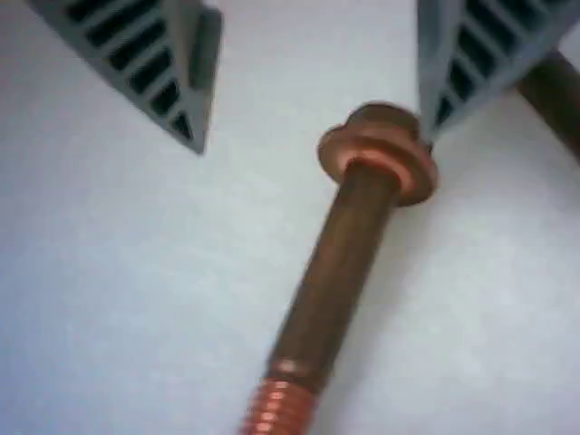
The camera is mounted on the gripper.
### If I'm looking through this camera, how far away is point (8, 95), in mm? No need to be exact. Don't use digits.
one hundred forty millimetres

### Find the distance between point (9, 147) and point (8, 95). Use mm. No need to be exact. Don't use digits.
nineteen millimetres

### What's the depth to point (9, 147), in mm? No need to be exact. Don't use digits.
one hundred forty-eight millimetres

